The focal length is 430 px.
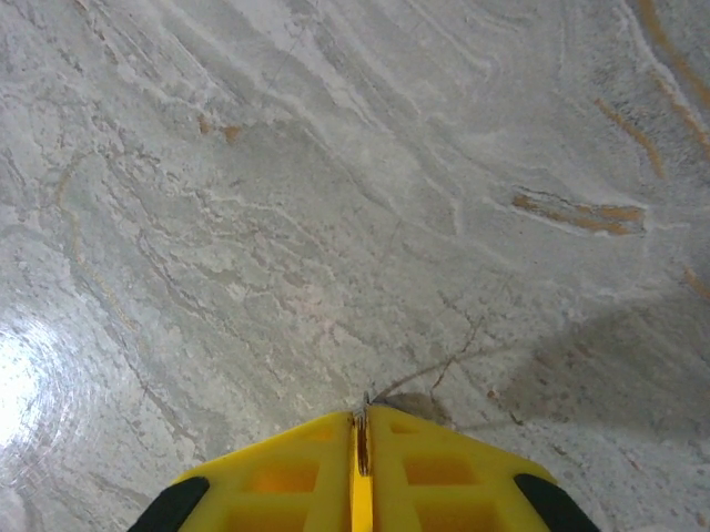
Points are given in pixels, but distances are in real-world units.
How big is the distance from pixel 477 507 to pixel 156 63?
11.4 centimetres

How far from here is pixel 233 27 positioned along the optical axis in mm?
97

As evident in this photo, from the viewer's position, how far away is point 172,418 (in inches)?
4.82

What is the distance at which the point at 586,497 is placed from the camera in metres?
0.093

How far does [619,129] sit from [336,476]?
78mm

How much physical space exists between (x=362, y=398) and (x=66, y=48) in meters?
0.117

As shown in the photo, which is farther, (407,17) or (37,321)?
(37,321)

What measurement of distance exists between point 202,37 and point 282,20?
2.0 cm

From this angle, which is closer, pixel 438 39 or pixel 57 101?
pixel 438 39

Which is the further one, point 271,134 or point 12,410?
point 12,410

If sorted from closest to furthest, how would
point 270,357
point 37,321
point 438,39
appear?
point 438,39
point 270,357
point 37,321

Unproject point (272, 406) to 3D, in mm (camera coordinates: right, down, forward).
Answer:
(-22, 36, 112)

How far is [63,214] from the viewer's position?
0.396 ft

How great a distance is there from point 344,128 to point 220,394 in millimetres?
76

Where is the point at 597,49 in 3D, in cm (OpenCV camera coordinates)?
(4.4, -4.0, 7.8)

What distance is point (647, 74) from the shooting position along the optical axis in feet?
0.251

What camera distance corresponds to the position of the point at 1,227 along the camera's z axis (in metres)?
0.129

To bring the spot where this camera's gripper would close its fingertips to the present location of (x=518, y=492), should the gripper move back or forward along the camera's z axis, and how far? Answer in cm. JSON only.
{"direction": "back", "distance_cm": 3.4}

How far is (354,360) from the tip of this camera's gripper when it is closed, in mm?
16

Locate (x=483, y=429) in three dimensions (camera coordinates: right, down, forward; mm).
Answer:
(28, 37, 97)

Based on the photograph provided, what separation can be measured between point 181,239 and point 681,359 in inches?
4.49

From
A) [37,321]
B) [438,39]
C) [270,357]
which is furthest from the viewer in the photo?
[37,321]

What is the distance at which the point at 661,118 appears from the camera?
77 millimetres

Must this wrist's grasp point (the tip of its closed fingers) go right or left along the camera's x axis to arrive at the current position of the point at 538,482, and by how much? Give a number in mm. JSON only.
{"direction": "right", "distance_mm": 25}

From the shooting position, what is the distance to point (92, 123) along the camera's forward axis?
4.43 inches

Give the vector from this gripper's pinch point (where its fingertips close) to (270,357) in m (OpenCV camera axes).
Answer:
(-0.023, -0.012, 0.016)

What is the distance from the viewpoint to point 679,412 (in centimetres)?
8.5
